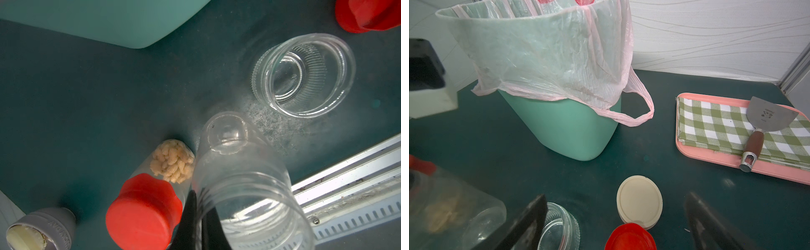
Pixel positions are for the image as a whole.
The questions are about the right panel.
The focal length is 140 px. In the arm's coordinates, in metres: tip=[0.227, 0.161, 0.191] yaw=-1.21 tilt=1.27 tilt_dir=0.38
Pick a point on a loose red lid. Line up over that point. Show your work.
Loose red lid: at (630, 238)
Going straight down, the gripper lands at: (623, 243)
Gap right in the image ~ 0.011 m
Gap up in the image ~ 0.007 m
Image right, in the arm's axes = (cos(yaw), sin(yaw)) = (cos(-1.21), sin(-1.21)) = (0.353, -0.936)
Image up, in the arm's axes = (-sin(yaw), cos(yaw)) = (0.936, 0.353)
Move = gap right * image right + gap up * image up = 0.011 * (0.353, -0.936) + 0.007 * (0.936, 0.353) = (0.010, -0.008) m
Goal = tip + move = (0.227, 0.161) + (0.010, -0.008) = (0.237, 0.153) m
Length of the move = sqrt(0.010**2 + (-0.008)**2) = 0.013 m
Lined up before the move (within 0.02 m)? 0.013 < 0.02, so yes
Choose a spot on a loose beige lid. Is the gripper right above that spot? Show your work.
Loose beige lid: at (639, 201)
Going straight down, the gripper lands at: (623, 243)
Gap right in the image ~ 0.030 m
Gap up in the image ~ 0.055 m
Image right, in the arm's axes = (cos(yaw), sin(yaw)) = (cos(-1.21), sin(-1.21)) = (0.353, -0.936)
Image up, in the arm's axes = (-sin(yaw), cos(yaw)) = (0.936, 0.353)
Move = gap right * image right + gap up * image up = 0.030 * (0.353, -0.936) + 0.055 * (0.936, 0.353) = (0.062, -0.009) m
Goal = tip + move = (0.227, 0.161) + (0.062, -0.009) = (0.289, 0.152) m
Length of the move = sqrt(0.062**2 + (-0.009)**2) = 0.063 m
Lined up (within 0.02 m)? 0.063 >= 0.02, so no
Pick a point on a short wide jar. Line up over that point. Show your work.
Short wide jar: at (559, 229)
Going straight down, the gripper lands at: (623, 243)
Gap right in the image ~ -0.108 m
Gap up in the image ~ 0.020 m
Image right, in the arm's axes = (cos(yaw), sin(yaw)) = (cos(-1.21), sin(-1.21)) = (0.353, -0.936)
Image up, in the arm's axes = (-sin(yaw), cos(yaw)) = (0.936, 0.353)
Move = gap right * image right + gap up * image up = -0.108 * (0.353, -0.936) + 0.020 * (0.936, 0.353) = (-0.019, 0.108) m
Goal = tip + move = (0.227, 0.161) + (-0.019, 0.108) = (0.208, 0.269) m
Length of the move = sqrt((-0.019)**2 + 0.108**2) = 0.110 m
Lined up before the move (within 0.02 m)? 0.110 >= 0.02, so no
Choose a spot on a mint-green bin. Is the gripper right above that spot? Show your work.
Mint-green bin: at (565, 130)
Going straight down, the gripper lands at: (623, 243)
Gap right in the image ~ -0.093 m
Gap up in the image ~ 0.135 m
Image right, in the arm's axes = (cos(yaw), sin(yaw)) = (cos(-1.21), sin(-1.21)) = (0.353, -0.936)
Image up, in the arm's axes = (-sin(yaw), cos(yaw)) = (0.936, 0.353)
Move = gap right * image right + gap up * image up = -0.093 * (0.353, -0.936) + 0.135 * (0.936, 0.353) = (0.094, 0.135) m
Goal = tip + move = (0.227, 0.161) + (0.094, 0.135) = (0.321, 0.296) m
Length of the move = sqrt(0.094**2 + 0.135**2) = 0.165 m
Lined up (within 0.02 m)? 0.165 >= 0.02, so no
